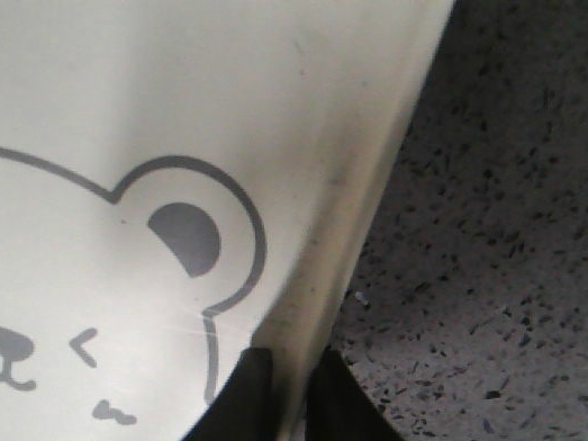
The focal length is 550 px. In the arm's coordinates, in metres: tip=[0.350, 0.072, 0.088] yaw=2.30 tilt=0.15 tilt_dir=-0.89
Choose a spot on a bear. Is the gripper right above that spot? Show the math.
Bear: pixel (81, 293)
Spot straight below the gripper: (292, 380)
Gap right in the picture ~ -0.052 m
Gap up in the picture ~ 0.013 m
Picture right, in the arm's axes = (cos(yaw), sin(yaw)) = (cos(2.30), sin(2.30)) = (-0.666, 0.746)
Picture up, in the arm's axes = (-sin(yaw), cos(yaw)) = (-0.746, -0.666)
Move = gap right * picture right + gap up * picture up = -0.052 * (-0.666, 0.746) + 0.013 * (-0.746, -0.666) = (0.025, -0.047) m
Goal = tip + move = (0.350, 0.072) + (0.025, -0.047) = (0.375, 0.025) m
Distance to move = sqrt(0.025**2 + (-0.047)**2) = 0.053 m
Lined up (within 0.02 m)? 0.053 >= 0.02, so no
